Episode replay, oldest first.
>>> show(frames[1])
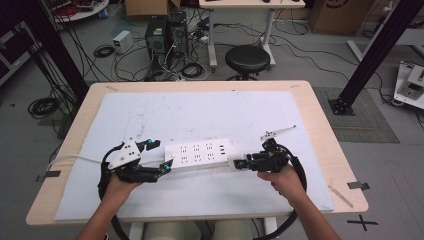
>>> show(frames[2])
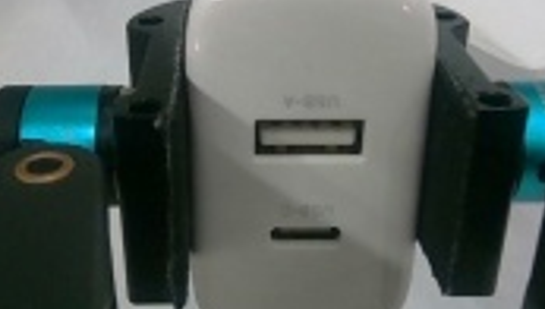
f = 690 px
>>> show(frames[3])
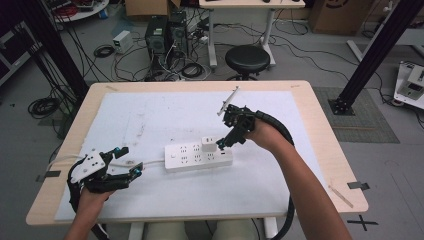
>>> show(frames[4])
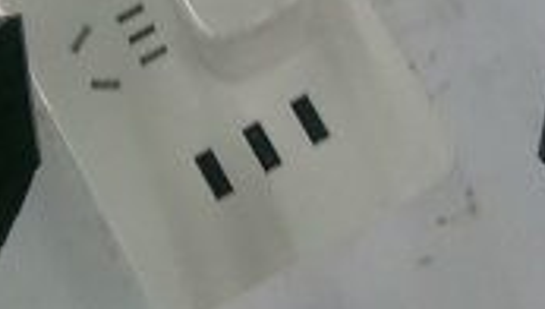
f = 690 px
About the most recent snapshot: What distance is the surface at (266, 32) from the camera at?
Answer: Looks like 176 millimetres.
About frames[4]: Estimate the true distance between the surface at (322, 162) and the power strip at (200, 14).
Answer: Around 49 millimetres.
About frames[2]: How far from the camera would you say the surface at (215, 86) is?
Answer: 93 millimetres from the camera.
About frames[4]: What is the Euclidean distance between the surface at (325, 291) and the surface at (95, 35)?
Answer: That's roughly 97 millimetres.
